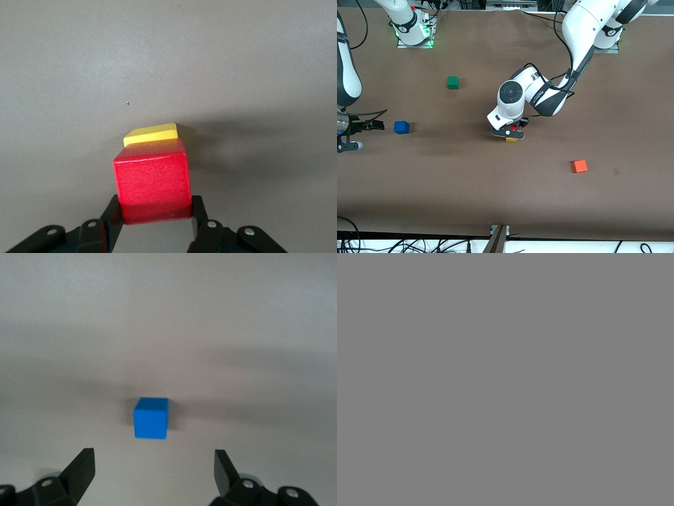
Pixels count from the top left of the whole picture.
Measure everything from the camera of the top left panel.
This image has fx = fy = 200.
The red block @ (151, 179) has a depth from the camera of 13.7 cm.
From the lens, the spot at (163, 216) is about 14.0 cm away.
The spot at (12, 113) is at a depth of 22.2 cm.
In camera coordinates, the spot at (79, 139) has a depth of 22.7 cm.
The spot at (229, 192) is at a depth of 23.8 cm.
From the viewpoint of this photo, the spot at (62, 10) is 20.3 cm away.
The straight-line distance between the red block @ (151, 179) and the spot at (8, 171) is 20.0 cm.
